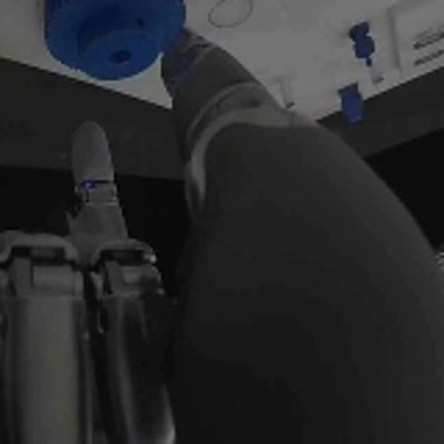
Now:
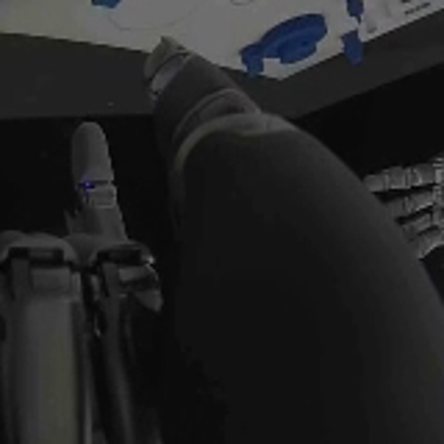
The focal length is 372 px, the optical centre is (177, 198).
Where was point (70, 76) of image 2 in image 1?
[4, 110]
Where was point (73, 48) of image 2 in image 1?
[0, 69]
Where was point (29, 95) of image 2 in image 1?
out of view
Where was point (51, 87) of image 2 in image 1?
out of view
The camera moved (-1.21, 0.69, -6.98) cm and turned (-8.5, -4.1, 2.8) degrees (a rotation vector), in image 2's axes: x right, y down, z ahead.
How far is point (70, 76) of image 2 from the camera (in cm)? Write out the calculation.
In image 1: (4, 110)
Lens distortion: too large to triangulate
Depth: about 29.4 cm
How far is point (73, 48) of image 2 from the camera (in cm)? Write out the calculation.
In image 1: (0, 69)
Lens distortion: too large to triangulate
Depth: about 24.8 cm
